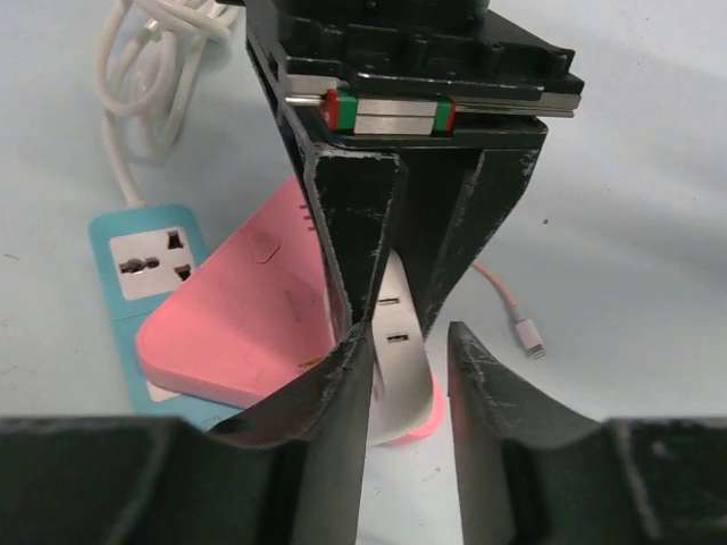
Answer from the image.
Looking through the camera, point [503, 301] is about 10.4 in away.
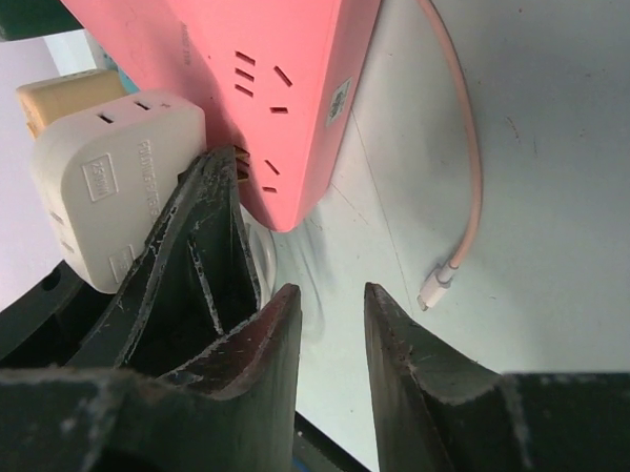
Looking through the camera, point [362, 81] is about 6.4 in away.
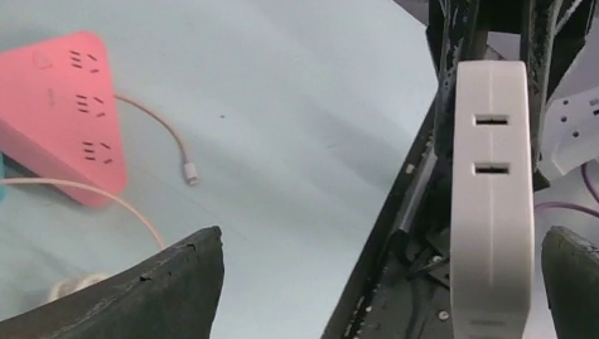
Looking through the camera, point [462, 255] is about 4.2 in away.
